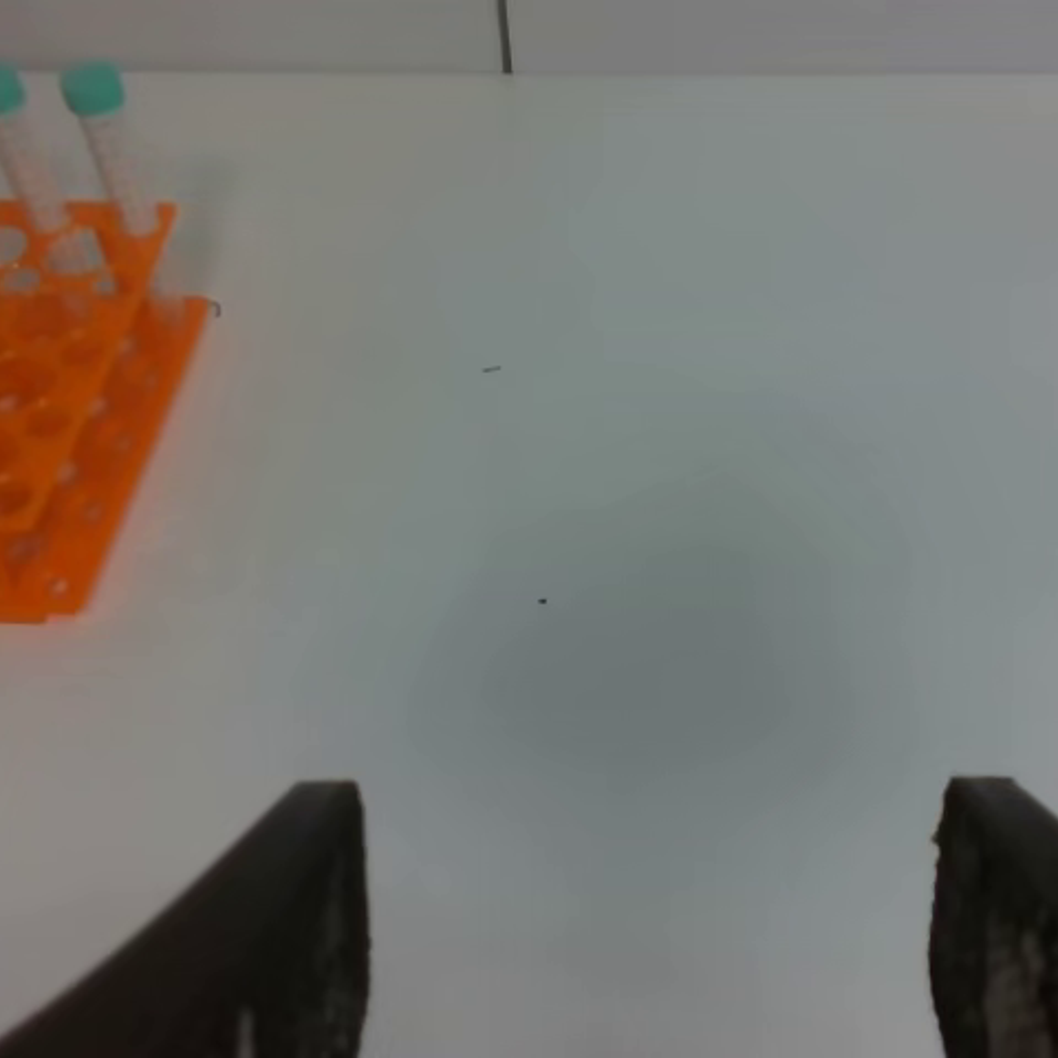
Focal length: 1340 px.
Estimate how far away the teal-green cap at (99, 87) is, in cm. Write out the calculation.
Actual size ~ 1.9 cm
Edge pixels: (65, 96), (121, 82)
Apparent size = sqrt((121 - 65)**2 + (96 - 82)**2) = 58 px
Depth = focal length * actual size / apparent size = 1340 * 1.9 / 58 = 43.9 cm
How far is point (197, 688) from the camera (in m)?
0.440
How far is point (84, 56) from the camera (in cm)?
69.2
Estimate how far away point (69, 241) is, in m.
0.511
